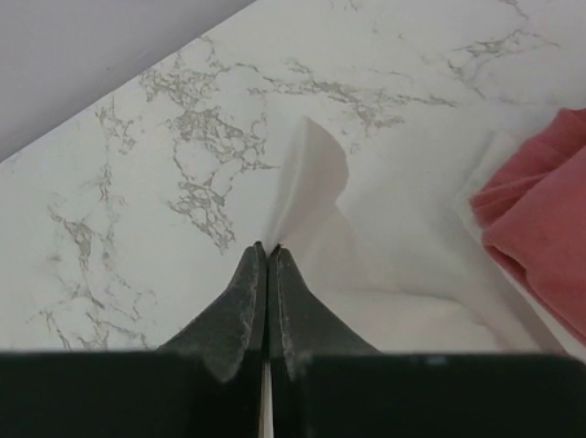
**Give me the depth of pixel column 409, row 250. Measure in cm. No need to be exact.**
~25 cm

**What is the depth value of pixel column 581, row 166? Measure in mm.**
~183 mm

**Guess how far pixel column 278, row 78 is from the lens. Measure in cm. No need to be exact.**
~30 cm

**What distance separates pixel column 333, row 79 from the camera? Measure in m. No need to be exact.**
~0.29 m

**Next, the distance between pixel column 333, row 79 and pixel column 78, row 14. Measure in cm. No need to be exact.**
~15 cm

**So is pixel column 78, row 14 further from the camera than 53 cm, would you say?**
no

